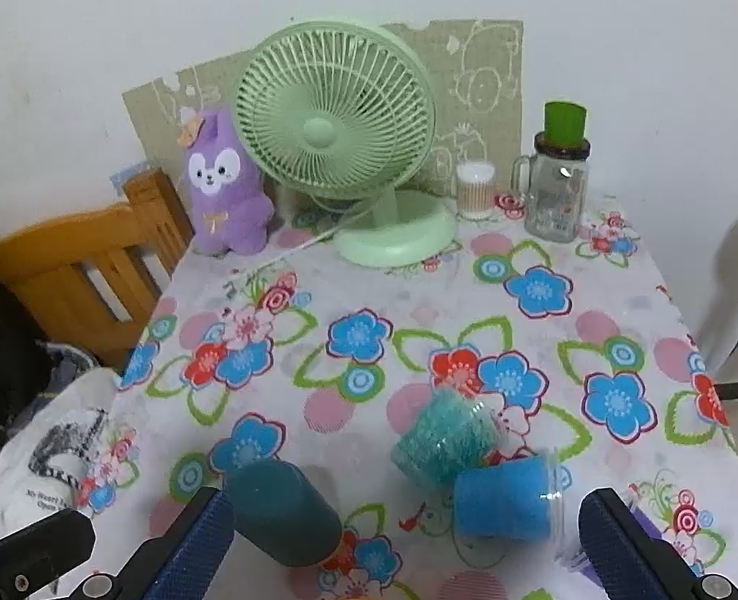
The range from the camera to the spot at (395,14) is 507 mm.
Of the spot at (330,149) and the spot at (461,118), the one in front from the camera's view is the spot at (330,149).
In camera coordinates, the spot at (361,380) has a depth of 452 mm.
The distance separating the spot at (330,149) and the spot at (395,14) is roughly 258 mm.
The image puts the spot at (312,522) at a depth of 276 mm.
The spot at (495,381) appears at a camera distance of 422 mm.
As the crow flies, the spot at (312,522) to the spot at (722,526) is 357 mm.
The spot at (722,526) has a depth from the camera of 258 mm.
